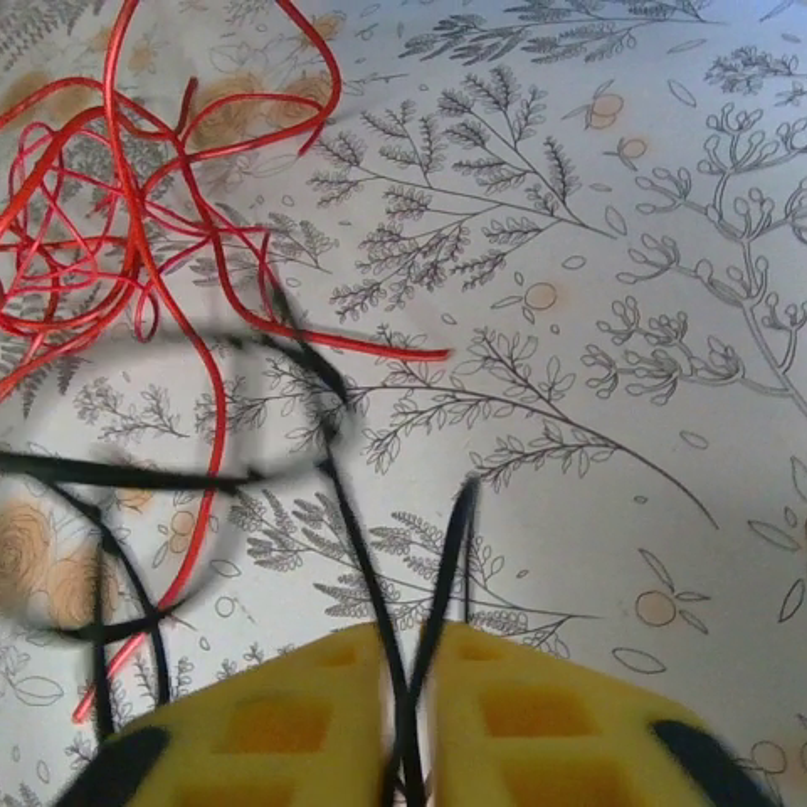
- so is the wallpaper left of the tool tip or what
Yes or no?
- no
- After going 20cm forward, am I still short of the wallpaper? Yes or no?
- no
